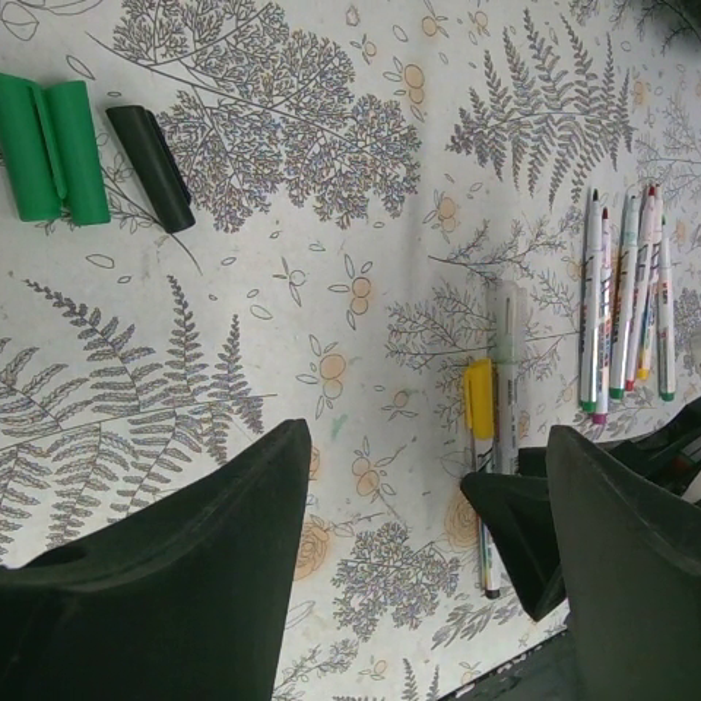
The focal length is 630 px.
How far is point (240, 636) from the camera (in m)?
0.096
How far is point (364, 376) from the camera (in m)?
0.283
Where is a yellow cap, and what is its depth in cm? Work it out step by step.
Pixel: (478, 376)
Edges: (476, 361), (480, 438)
Apparent size = √((480 - 476)² + (438 - 361)²) = 77 px
Real size ≈ 4.2 cm
Depth = focal length × real size / apparent size = 630 × 4.2 / 77 = 34.4 cm
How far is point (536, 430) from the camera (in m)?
0.374
